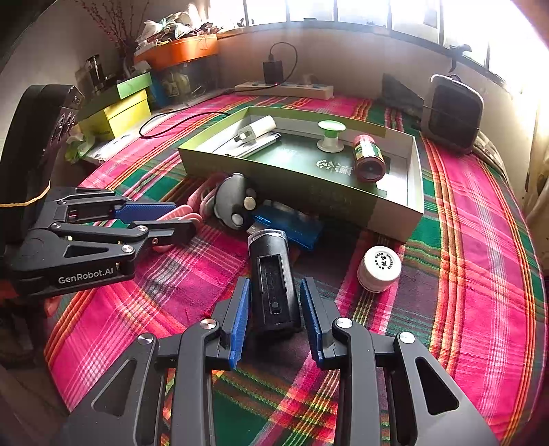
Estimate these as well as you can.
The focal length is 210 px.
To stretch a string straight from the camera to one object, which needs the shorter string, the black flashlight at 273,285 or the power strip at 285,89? the black flashlight
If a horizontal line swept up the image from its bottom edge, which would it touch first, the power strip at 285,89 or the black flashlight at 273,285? the black flashlight
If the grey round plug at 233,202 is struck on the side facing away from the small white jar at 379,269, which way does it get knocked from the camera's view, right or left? right
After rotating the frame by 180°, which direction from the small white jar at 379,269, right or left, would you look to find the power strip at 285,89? right
